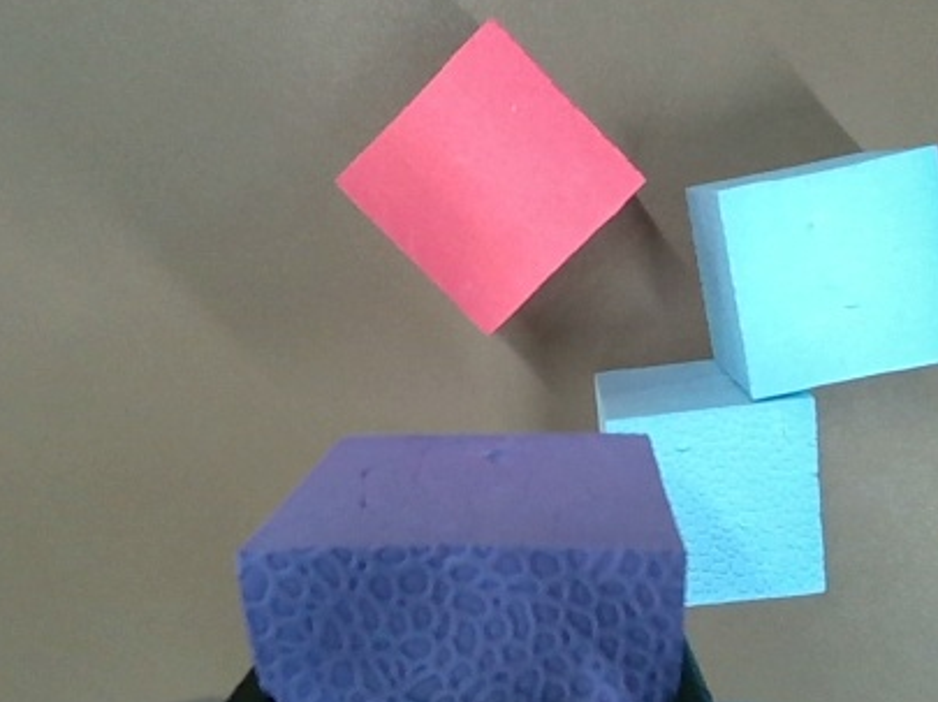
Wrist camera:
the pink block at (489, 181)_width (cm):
6.0
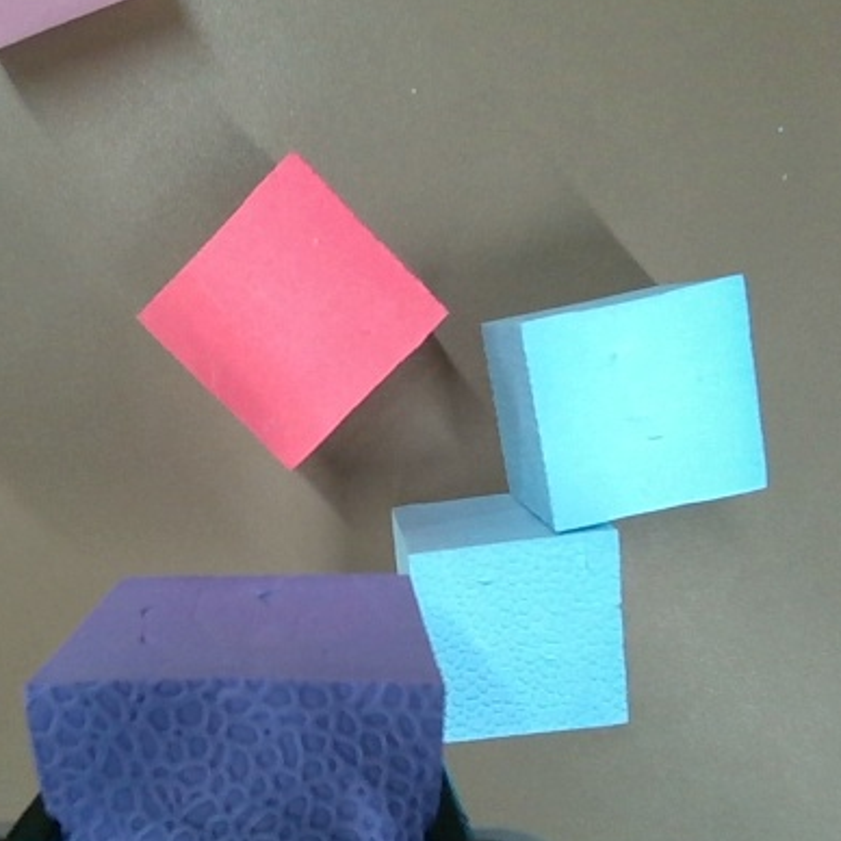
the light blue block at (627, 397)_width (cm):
7.4
